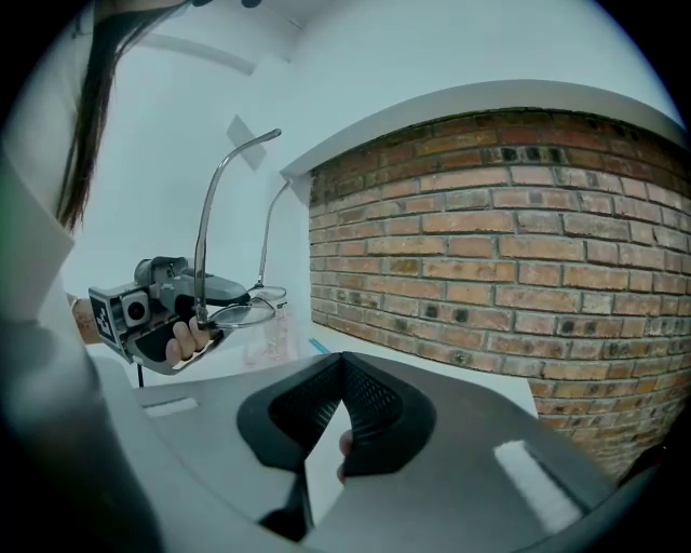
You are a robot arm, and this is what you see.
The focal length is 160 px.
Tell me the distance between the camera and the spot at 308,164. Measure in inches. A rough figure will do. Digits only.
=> 23
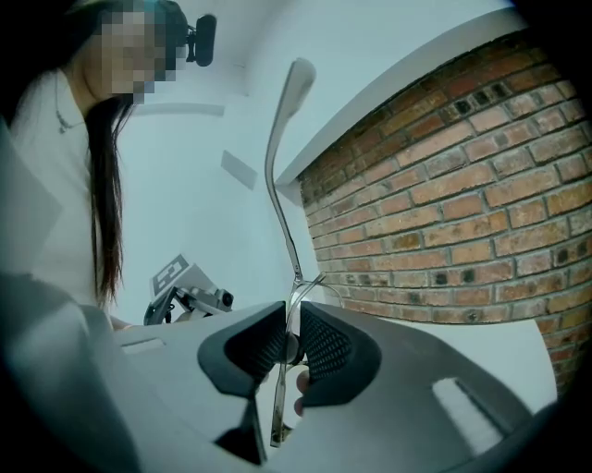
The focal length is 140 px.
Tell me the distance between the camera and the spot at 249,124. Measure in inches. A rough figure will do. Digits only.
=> 29
